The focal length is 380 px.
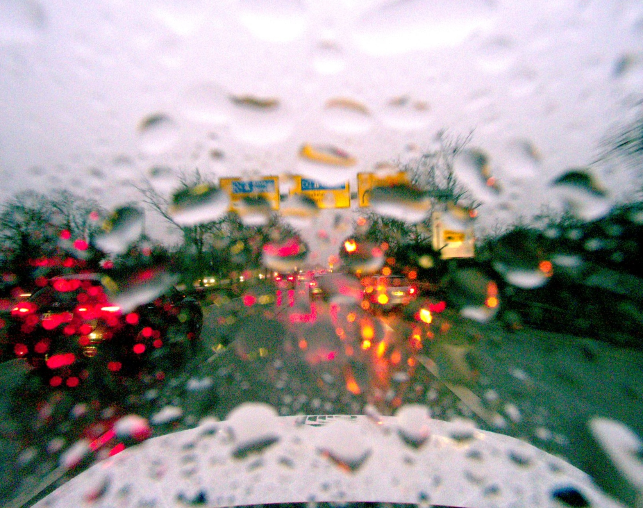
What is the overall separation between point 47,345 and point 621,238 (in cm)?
2131

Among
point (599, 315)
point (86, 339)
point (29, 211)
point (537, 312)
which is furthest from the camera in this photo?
point (29, 211)

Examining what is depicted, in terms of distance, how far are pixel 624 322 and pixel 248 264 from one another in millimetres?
17311

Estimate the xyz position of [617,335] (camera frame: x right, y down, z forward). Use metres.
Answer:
(6.55, 1.78, 8.33)

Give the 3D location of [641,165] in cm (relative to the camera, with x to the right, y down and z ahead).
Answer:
(1088, -295, 1307)

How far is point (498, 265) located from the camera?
2110 centimetres

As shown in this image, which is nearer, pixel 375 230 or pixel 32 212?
pixel 375 230

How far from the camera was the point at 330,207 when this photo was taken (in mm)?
21628

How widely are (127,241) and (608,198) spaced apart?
33.6m

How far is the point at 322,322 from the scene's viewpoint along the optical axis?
21589 mm

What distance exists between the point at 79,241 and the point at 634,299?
52.5 metres

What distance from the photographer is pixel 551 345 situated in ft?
25.5

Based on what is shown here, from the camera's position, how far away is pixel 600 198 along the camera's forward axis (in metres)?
29.6

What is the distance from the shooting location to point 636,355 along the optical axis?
6.70 m

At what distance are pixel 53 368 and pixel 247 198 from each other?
1738cm

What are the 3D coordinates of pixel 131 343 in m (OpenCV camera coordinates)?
(-3.17, 1.47, 6.24)

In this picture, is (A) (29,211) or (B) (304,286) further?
(A) (29,211)

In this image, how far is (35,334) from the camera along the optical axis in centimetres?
499

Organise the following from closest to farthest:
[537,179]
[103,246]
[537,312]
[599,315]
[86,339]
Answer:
[86,339] → [599,315] → [537,312] → [537,179] → [103,246]

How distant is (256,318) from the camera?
21.5m

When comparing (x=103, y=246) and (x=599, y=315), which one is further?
(x=103, y=246)

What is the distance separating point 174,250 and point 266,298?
5.68 metres

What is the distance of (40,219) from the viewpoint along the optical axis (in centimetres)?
4507
